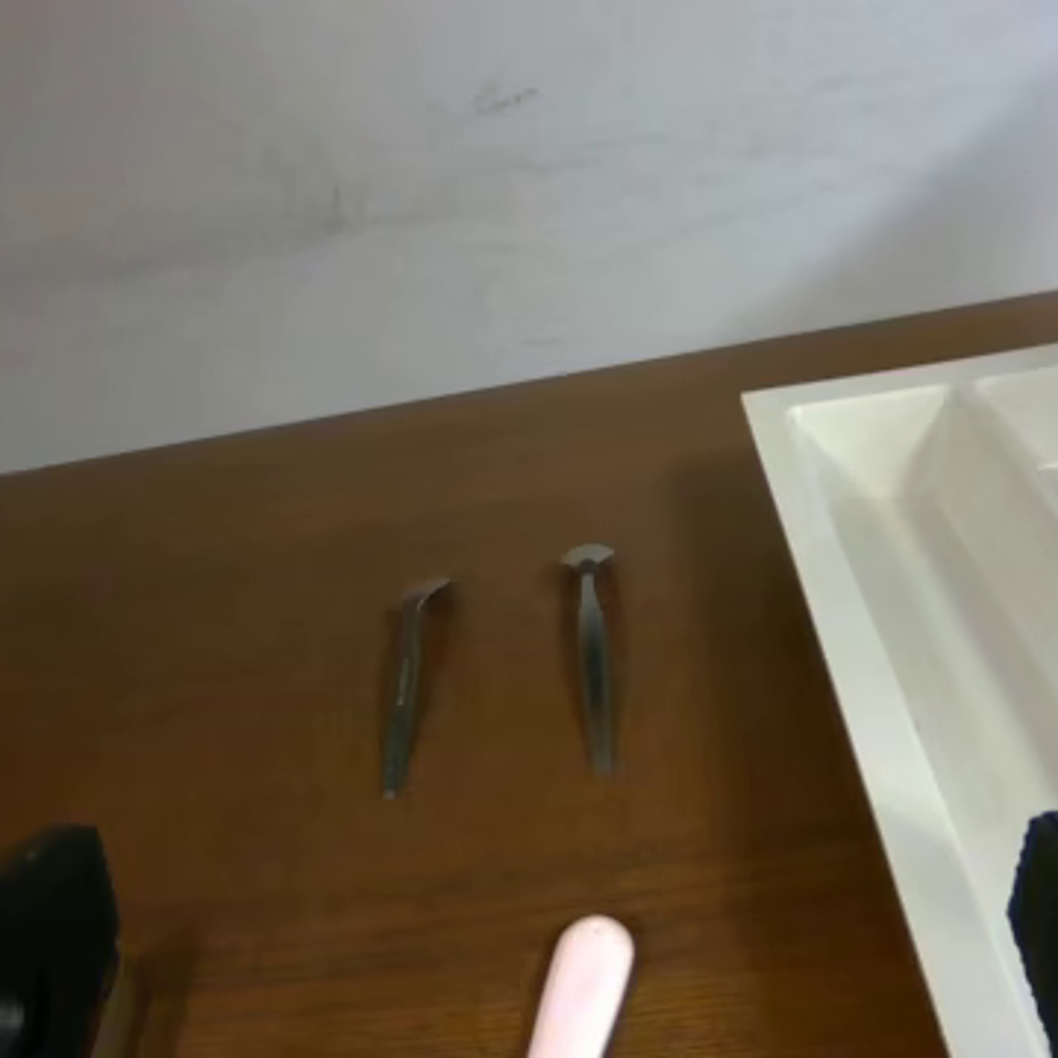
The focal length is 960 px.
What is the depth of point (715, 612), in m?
0.386
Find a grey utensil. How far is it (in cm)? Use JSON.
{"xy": [583, 559], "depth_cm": 43.1}
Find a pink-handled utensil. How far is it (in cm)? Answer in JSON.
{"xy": [589, 971], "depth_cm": 25.6}
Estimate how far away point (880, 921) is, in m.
0.261
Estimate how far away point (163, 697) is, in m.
0.406
